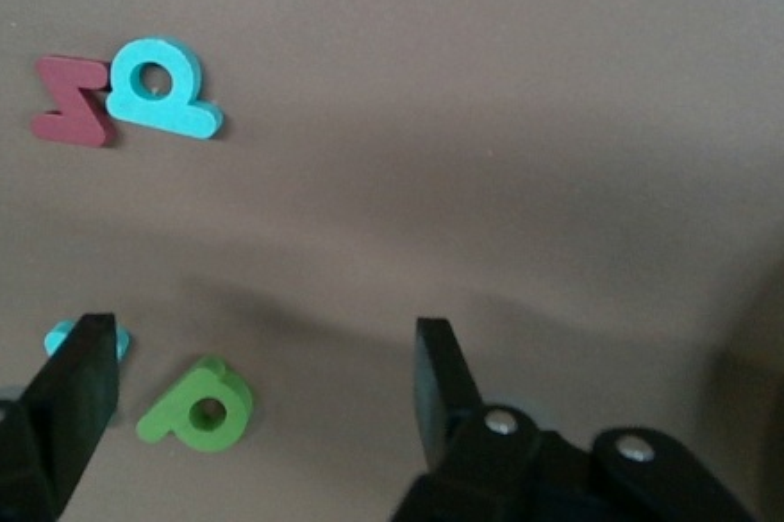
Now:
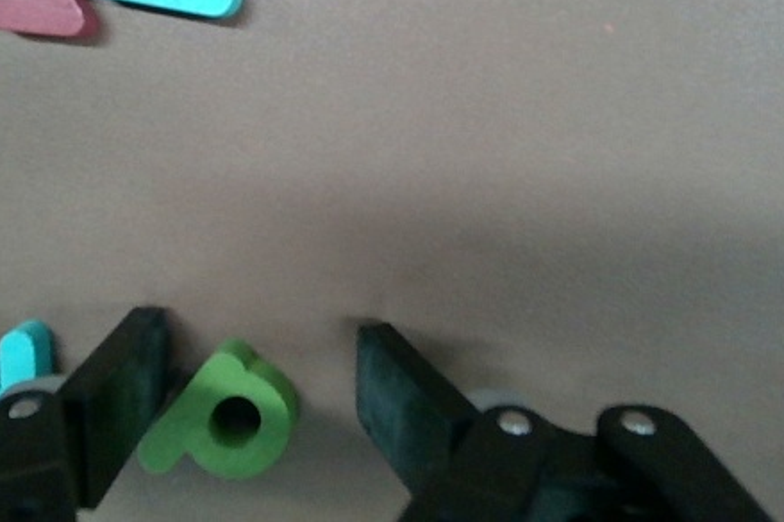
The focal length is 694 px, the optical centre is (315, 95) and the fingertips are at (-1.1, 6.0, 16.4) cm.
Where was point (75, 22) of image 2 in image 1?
[99, 137]
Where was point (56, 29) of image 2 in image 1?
[84, 141]
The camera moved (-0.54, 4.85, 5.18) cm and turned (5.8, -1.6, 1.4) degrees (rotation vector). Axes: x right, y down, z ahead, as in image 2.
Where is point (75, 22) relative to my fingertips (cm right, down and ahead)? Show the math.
Same point in image 1: (99, 137)
Lens distortion: small
Without the rotation = (99, 137) rotated by (-5.8, 1.6, -1.4) degrees = (120, 213)
Disparity in y = 213 - 22 = 191 px
Pixels from centre = 213 - 95 = 118 px
Depth = (focal length * move down - pixels from centre * move ahead) / disparity = (694 * 4.85 - 118 * 5.18) / 191 = (3365.9 - 611.24) / 191 = 2754.66 / 191 = 14.4 cm
Right of the camera = (x - centre x) * depth / focal length = (75 - 315) * 14.4 / 694 = -5.0 cm
Down from the camera = (y - centre y) * depth / focal length = (22 - 95) * 14.4 / 694 = -1.5 cm
From the fingertips = (right, down, depth) - fingertips = (-5.0, -1.5, 14.4) - (-1.1, 6.0, 16.4) = (-3.9, -7.5, -2.0) cm
Between the fingers? no
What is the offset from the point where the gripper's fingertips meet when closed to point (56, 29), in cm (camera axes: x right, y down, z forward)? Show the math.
Same point in image 1: (84, 141)
Lens distortion: small
Without the rotation = (84, 141) rotated by (-5.8, 1.6, -1.4) degrees = (105, 217)
Disparity in y = 217 - 29 = 188 px
Pixels from centre = 217 - 95 = 122 px
Depth = (focal length * move down - pixels from centre * move ahead) / disparity = (694 * 4.85 - 122 * 5.18) / 188 = (3365.9 - 631.96) / 188 = 2733.94 / 188 = 14.5 cm
Right of the camera = (x - centre x) * depth / focal length = (56 - 315) * 14.5 / 694 = -5.4 cm
Down from the camera = (y - centre y) * depth / focal length = (29 - 95) * 14.5 / 694 = -1.4 cm
From the fingertips = (right, down, depth) - fingertips = (-5.4, -1.4, 14.5) - (-1.1, 6.0, 16.4) = (-4.3, -7.4, -1.9) cm
Between the fingers? no
